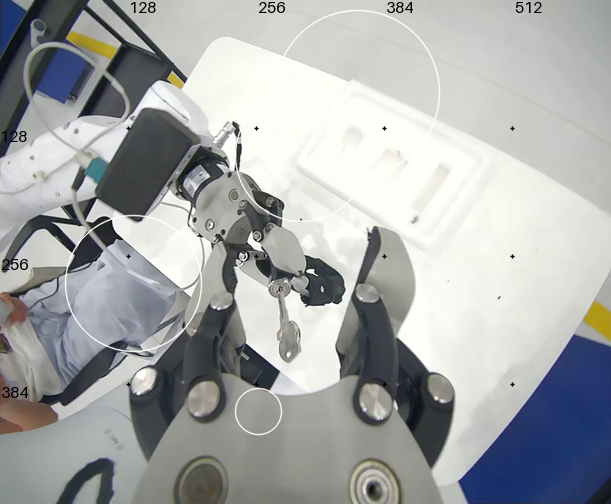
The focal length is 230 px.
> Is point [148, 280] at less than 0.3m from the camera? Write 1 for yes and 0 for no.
0
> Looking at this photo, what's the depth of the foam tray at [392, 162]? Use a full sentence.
From the look of it, the foam tray at [392, 162] is 0.426m from the camera.
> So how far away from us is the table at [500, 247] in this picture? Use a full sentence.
The depth of the table at [500, 247] is 0.400m.
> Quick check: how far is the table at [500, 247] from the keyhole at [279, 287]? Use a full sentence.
The estimated distance from the keyhole at [279, 287] to the table at [500, 247] is 0.445m.
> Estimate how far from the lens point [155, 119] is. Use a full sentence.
The camera is separated from point [155, 119] by 0.125m.
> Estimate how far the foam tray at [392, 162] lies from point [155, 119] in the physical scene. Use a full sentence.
Point [155, 119] and the foam tray at [392, 162] sit about 0.406m from each other.
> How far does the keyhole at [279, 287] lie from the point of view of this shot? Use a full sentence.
The keyhole at [279, 287] has a depth from the camera of 0.193m.
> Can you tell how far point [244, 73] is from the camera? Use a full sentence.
The z-distance from the camera to point [244, 73] is 0.541m.
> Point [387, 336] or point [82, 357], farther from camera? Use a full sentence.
Seen from the camera, of point [387, 336] and point [82, 357] the further one is point [82, 357].
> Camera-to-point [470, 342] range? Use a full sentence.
Looking through the camera, point [470, 342] is about 0.402m away.
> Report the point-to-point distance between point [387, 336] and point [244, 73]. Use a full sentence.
A straight line from point [387, 336] to point [244, 73] would be 0.669m long.
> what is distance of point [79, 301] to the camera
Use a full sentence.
Seen from the camera, point [79, 301] lies at a depth of 0.600m.
